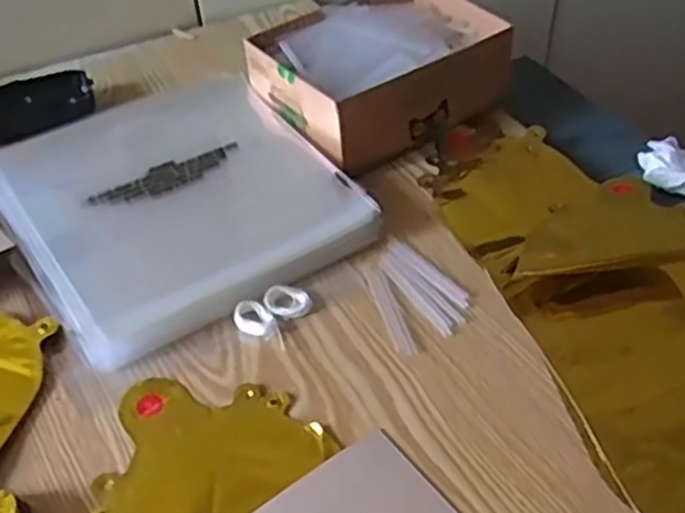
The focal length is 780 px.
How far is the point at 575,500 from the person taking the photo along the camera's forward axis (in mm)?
413

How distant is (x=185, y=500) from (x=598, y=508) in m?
0.226

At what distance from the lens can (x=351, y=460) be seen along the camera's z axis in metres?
0.433

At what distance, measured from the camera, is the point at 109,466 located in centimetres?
44.6

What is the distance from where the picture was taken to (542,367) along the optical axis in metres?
0.478

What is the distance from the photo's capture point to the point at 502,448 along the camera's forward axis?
439 millimetres

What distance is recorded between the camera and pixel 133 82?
0.729 meters

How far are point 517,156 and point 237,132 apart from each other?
0.225 m

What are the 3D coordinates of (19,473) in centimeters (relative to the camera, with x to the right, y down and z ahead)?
(-17.8, 12.1, 44.4)

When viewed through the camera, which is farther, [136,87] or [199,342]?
[136,87]

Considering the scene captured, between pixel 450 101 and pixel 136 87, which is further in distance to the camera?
pixel 136 87

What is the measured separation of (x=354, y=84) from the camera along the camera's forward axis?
0.609 m

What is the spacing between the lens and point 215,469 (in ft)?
1.442

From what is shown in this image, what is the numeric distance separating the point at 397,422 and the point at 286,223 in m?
0.177

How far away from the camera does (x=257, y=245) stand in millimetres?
551

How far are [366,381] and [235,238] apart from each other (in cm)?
15.0

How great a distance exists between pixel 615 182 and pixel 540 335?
18.6 centimetres

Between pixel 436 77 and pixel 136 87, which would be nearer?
pixel 436 77

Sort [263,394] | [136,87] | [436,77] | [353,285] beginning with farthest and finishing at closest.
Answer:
[136,87] > [436,77] > [353,285] > [263,394]

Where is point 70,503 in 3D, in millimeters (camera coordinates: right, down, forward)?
(-146, 134, 429)

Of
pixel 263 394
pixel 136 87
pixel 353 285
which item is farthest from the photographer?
pixel 136 87

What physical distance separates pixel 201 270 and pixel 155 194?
8.1 centimetres

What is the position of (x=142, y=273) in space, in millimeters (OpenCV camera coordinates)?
(-132, 12, 535)
